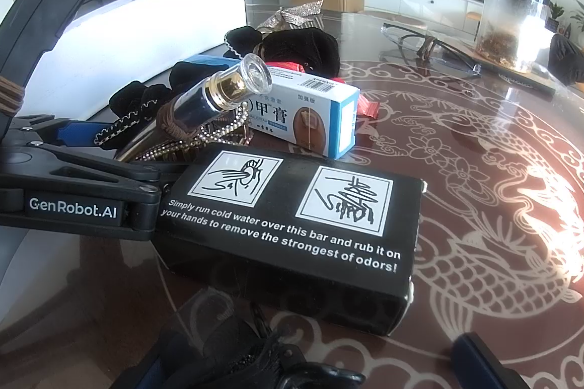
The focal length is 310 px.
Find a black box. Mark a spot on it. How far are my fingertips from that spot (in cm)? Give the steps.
Where the fingertips would meet: pixel (321, 323), depth ≈ 12.9 cm
Black box: pixel (292, 232), depth ≈ 10.0 cm
Forward = object depth - fingertip depth = 10.0 - 12.9 = -2.9 cm
Right of the fingertips ≈ -1.0 cm
Down from the fingertips ≈ -3.9 cm
Total distance = √(forward² + right² + down²) = √((-2.9)² + (-1.0)² + (-3.9)²) = 5.0 cm
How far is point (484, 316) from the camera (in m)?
0.116
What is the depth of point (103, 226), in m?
0.076
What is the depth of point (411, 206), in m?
0.105
